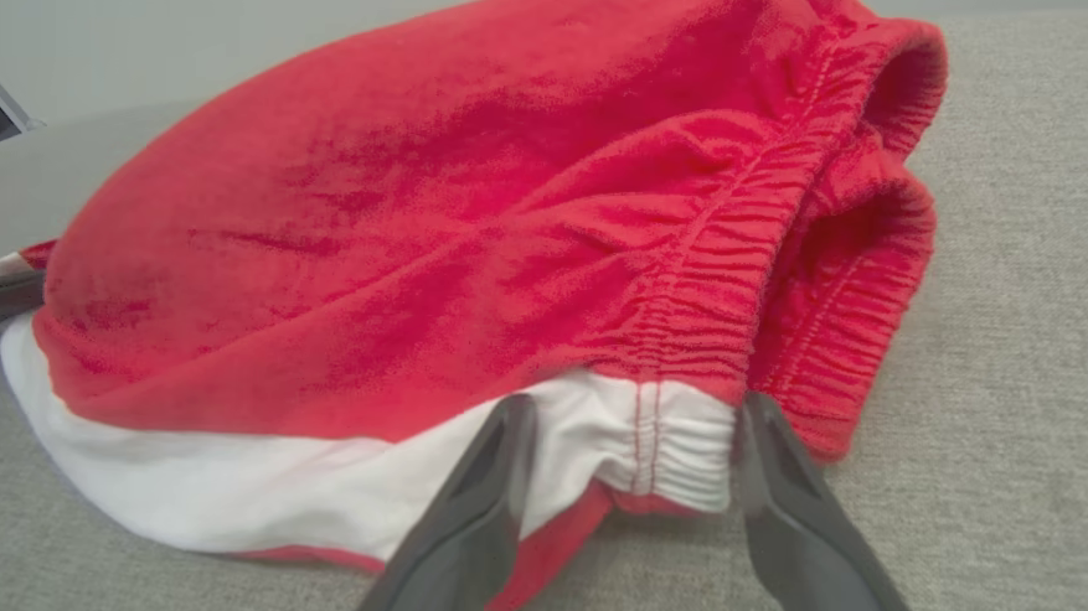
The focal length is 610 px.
Input: Quick question, how long is the garment at (558, 195)?
Output: 0.240 m
Input: What is the distance between the camera and the garment at (558, 195)?
Output: 0.130 m
